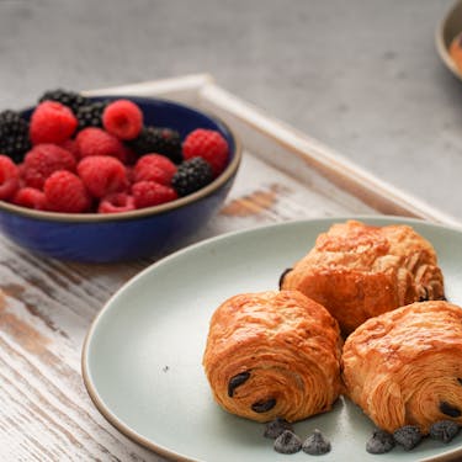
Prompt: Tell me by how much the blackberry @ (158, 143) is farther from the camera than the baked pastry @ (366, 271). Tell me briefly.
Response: The front-to-back separation from the baked pastry @ (366, 271) back to the blackberry @ (158, 143) is 4.9 inches.

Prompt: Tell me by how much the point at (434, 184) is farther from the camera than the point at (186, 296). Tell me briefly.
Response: The front-to-back separation from the point at (186, 296) back to the point at (434, 184) is 11.9 inches.

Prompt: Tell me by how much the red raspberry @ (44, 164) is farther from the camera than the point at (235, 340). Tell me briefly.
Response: The front-to-back separation from the point at (235, 340) back to the red raspberry @ (44, 164) is 5.7 inches.

